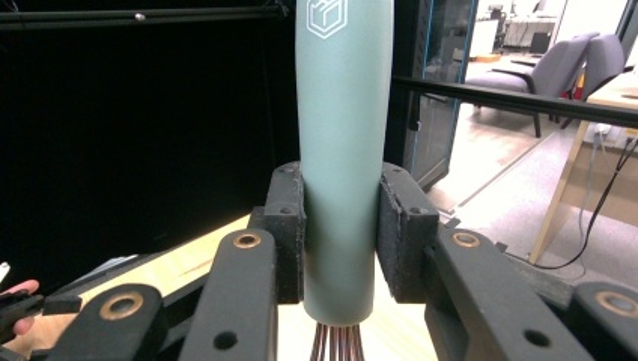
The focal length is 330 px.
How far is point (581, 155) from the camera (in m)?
1.19
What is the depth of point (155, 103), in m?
1.09
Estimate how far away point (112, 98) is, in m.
1.00
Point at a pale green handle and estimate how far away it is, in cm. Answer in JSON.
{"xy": [343, 29], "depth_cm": 7.6}
